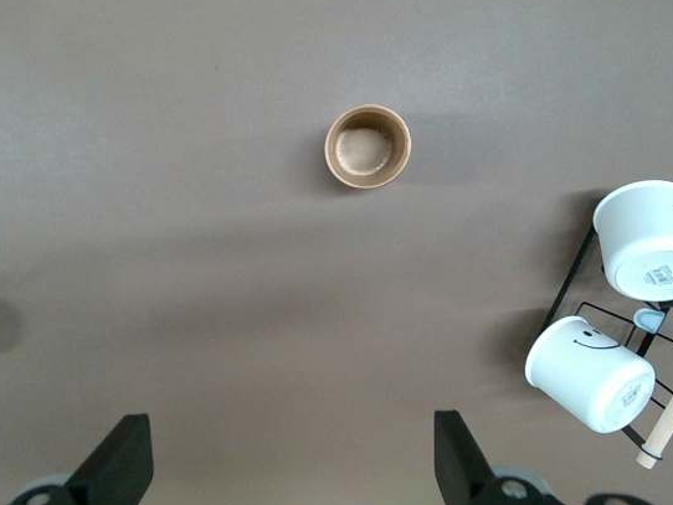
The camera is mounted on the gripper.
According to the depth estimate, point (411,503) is 0.676 m from the camera.
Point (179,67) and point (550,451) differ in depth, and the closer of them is point (179,67).
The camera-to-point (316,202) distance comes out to 0.591 m.
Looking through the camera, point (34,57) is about 0.566 m away.
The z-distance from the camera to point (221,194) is 0.593 m.
